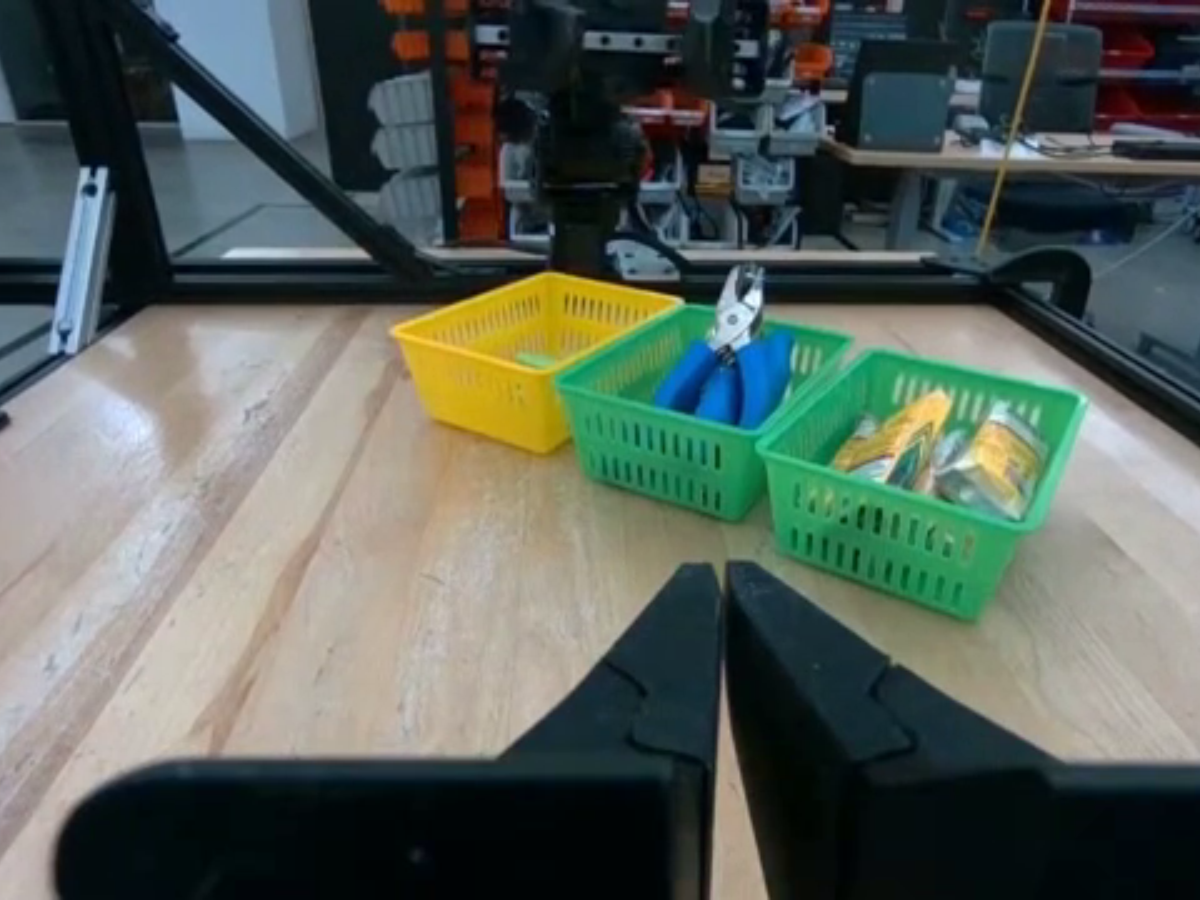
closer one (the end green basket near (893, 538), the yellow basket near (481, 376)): The end green basket.
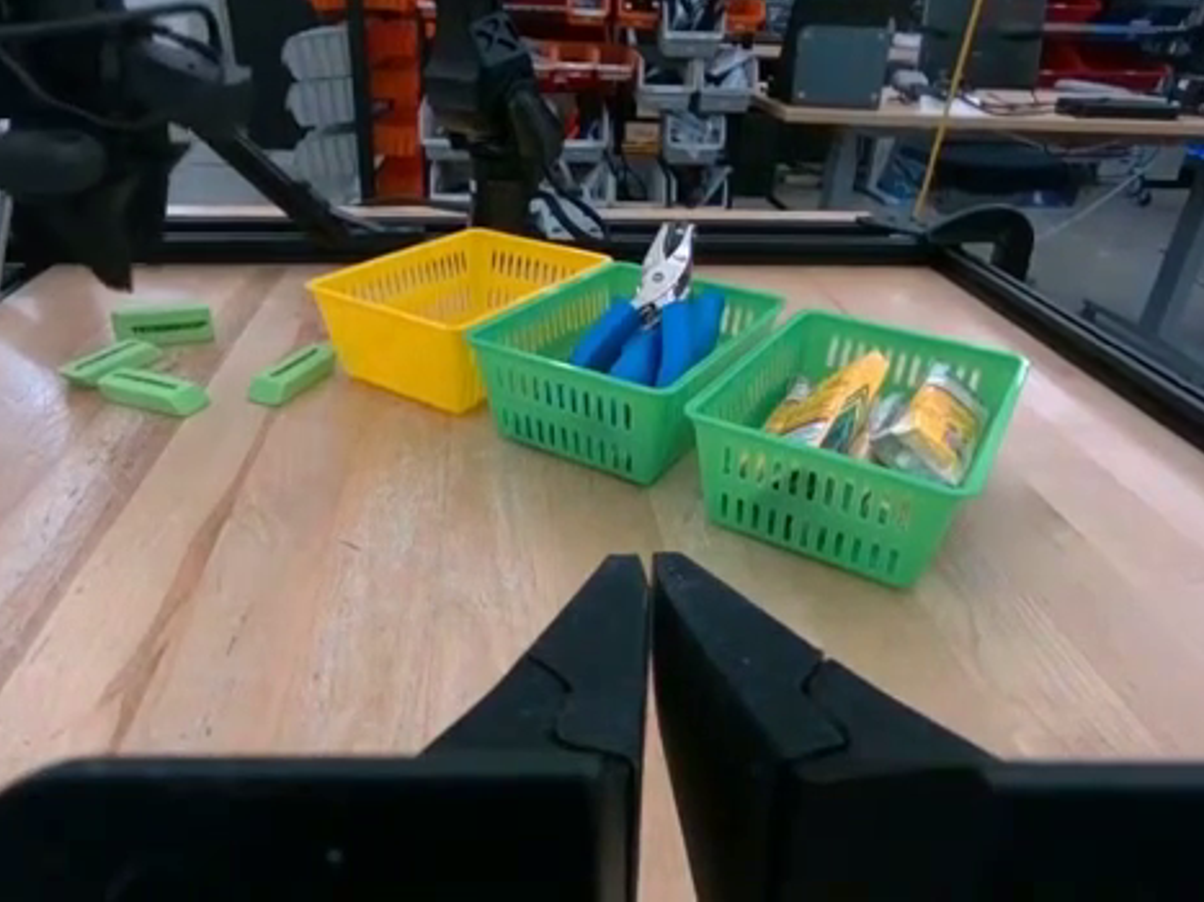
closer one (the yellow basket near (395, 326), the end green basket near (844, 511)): The end green basket.
